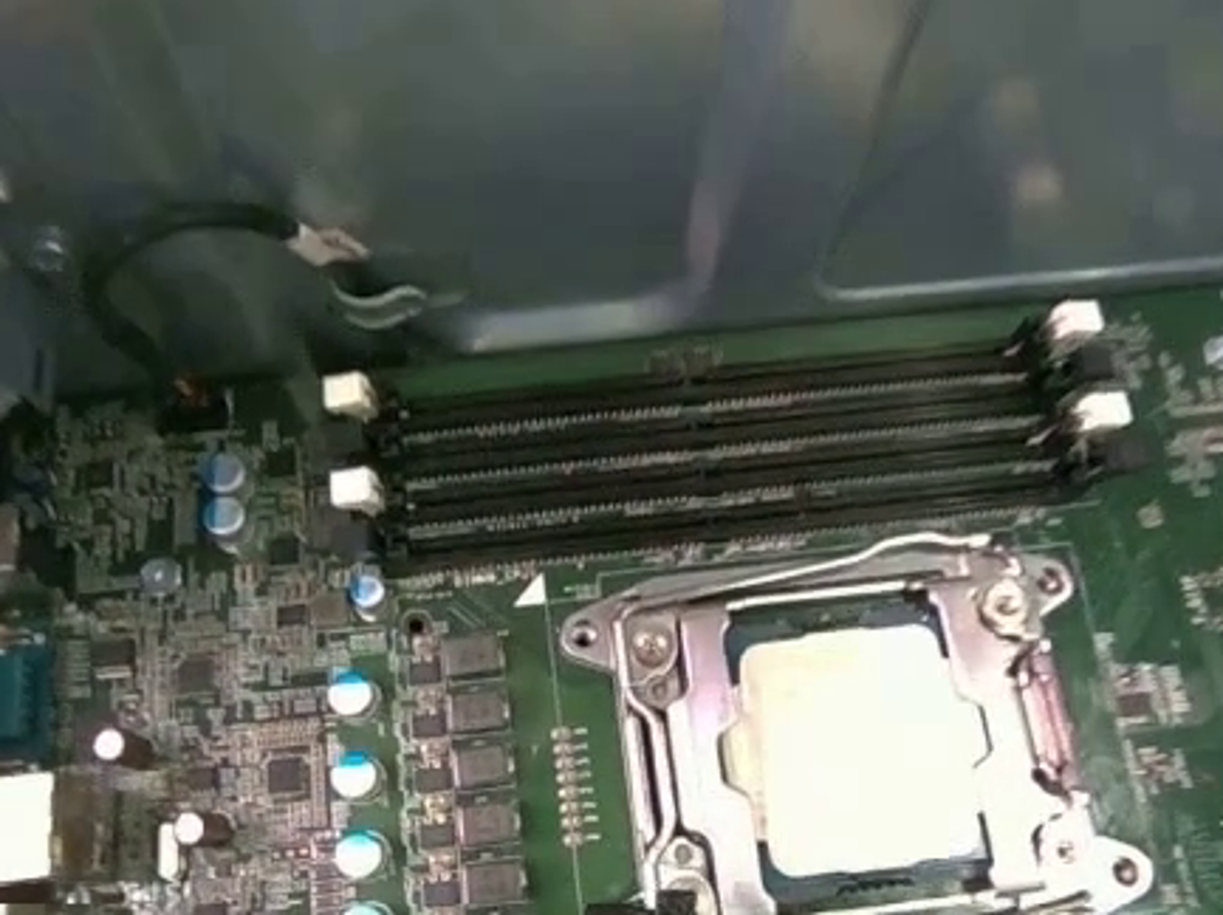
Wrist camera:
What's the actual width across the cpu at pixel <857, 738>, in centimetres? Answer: 4.8 centimetres
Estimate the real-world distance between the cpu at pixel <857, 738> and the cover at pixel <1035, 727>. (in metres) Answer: 0.035 metres
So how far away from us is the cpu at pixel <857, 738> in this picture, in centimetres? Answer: 20.5 centimetres
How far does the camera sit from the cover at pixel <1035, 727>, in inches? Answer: 8.2 inches
